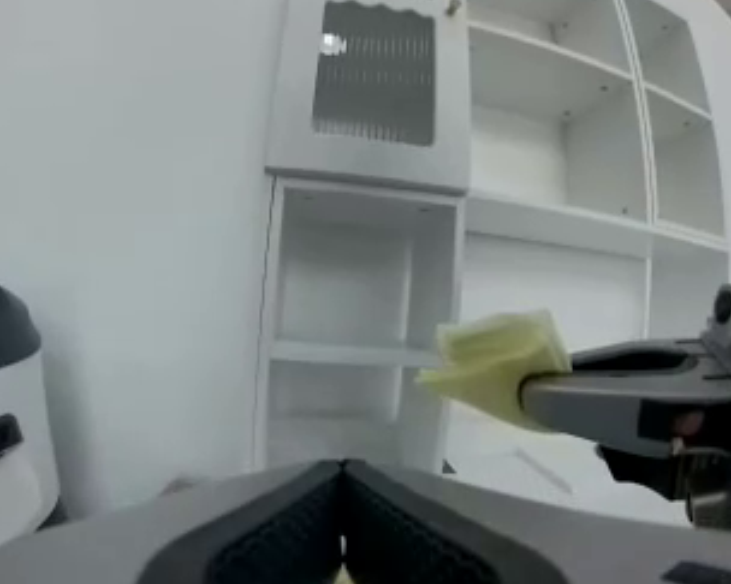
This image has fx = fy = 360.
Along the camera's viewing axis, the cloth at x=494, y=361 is 18.5 cm out.
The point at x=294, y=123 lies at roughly 47.4 cm from the camera.
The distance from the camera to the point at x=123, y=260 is 69.2 cm.
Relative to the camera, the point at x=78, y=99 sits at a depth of 66.7 cm.
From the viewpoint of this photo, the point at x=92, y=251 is 68.0 cm away.
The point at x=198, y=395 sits 71.2 cm from the camera.
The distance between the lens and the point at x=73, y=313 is 67.1 cm.
